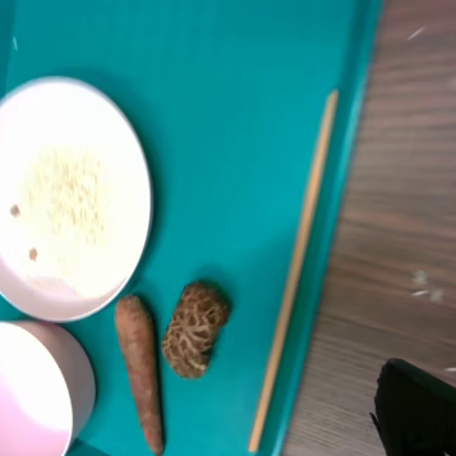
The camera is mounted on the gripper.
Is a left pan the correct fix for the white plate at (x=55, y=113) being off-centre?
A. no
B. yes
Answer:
B
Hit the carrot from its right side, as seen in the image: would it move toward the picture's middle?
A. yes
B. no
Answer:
B
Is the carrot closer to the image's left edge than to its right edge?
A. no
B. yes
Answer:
B
